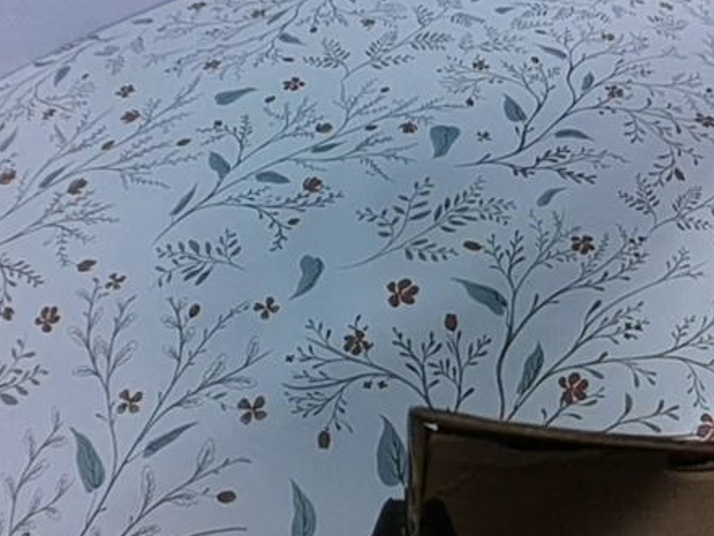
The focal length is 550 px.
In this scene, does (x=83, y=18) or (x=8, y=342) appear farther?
(x=83, y=18)

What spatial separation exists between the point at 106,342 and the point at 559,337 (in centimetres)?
22.9

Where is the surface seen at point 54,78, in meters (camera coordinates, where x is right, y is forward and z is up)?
(-0.280, 0.433, 0.167)

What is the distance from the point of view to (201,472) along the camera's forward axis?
0.739 ft

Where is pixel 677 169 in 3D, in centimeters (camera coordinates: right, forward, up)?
(21.1, 31.8, 6.4)

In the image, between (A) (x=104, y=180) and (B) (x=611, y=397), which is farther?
(A) (x=104, y=180)

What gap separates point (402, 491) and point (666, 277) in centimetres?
18.0

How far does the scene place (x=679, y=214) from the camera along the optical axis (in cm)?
29.4

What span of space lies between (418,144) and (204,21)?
0.267 m

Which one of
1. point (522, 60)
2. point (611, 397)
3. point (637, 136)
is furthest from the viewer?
point (522, 60)

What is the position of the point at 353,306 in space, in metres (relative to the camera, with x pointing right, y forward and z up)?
(-0.002, 0.272, -0.019)

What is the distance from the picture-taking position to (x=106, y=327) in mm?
273

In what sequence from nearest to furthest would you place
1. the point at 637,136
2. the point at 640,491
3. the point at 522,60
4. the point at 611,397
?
1. the point at 640,491
2. the point at 611,397
3. the point at 637,136
4. the point at 522,60

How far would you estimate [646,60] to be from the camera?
1.302 feet

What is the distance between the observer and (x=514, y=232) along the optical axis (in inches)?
11.56

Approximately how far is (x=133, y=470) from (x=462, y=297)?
0.584 ft

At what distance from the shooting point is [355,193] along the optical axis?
1.046ft

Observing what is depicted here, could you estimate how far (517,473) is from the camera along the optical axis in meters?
0.120

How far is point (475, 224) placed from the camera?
0.982 feet

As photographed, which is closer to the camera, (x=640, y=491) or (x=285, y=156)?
(x=640, y=491)

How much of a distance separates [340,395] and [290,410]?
0.024m

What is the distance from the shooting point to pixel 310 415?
239 millimetres

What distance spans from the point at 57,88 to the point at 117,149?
0.134 meters
